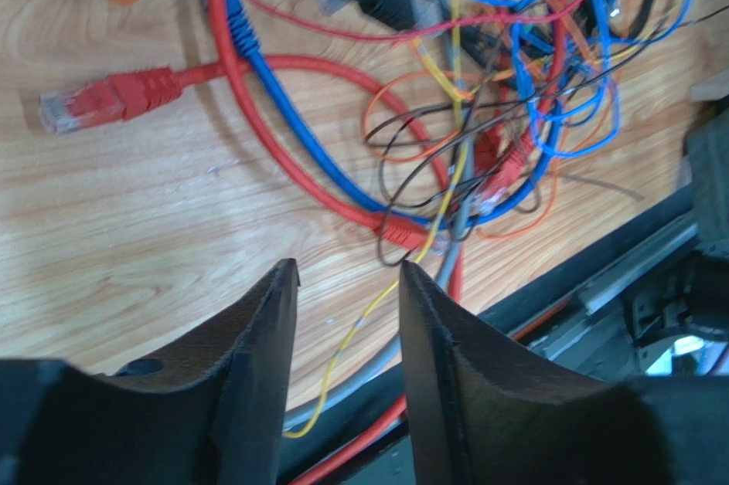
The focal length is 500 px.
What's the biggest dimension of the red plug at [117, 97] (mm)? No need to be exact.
48
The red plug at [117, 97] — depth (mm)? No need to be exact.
159
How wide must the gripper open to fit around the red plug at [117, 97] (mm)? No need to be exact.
14
